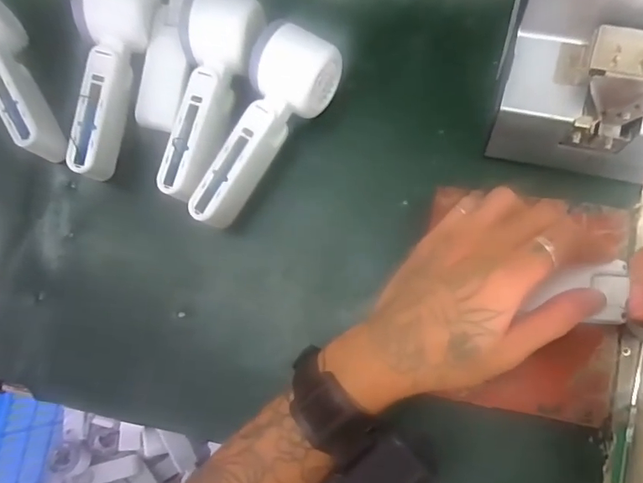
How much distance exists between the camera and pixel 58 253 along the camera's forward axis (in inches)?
16.35

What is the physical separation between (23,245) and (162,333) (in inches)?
5.75

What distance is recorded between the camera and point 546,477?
1.032 ft

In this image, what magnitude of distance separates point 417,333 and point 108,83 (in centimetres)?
31.3

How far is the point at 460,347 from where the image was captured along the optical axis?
0.830ft

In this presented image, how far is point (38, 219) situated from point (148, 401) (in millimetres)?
185

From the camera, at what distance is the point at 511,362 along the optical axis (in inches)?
10.36

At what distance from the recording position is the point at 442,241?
0.952 ft

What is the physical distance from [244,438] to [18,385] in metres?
0.227

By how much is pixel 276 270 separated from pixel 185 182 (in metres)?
0.097

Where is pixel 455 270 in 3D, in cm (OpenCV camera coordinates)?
(7.7, 1.7, 26.4)

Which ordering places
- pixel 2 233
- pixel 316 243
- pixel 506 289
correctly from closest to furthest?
1. pixel 506 289
2. pixel 316 243
3. pixel 2 233

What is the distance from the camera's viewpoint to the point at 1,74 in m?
0.408

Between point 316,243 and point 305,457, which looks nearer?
point 305,457

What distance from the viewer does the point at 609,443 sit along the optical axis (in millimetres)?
308

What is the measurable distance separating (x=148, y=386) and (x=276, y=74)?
0.269m

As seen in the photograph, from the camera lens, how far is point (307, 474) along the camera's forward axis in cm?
27.4

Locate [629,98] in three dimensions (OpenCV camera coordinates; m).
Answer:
(0.180, -0.082, 0.272)

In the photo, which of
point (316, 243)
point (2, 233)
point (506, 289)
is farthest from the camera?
point (2, 233)

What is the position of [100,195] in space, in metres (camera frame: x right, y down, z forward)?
(-0.189, -0.037, 0.424)

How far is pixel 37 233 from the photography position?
0.424 m

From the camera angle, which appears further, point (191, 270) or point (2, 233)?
point (2, 233)

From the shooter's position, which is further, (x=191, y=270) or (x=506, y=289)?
(x=191, y=270)
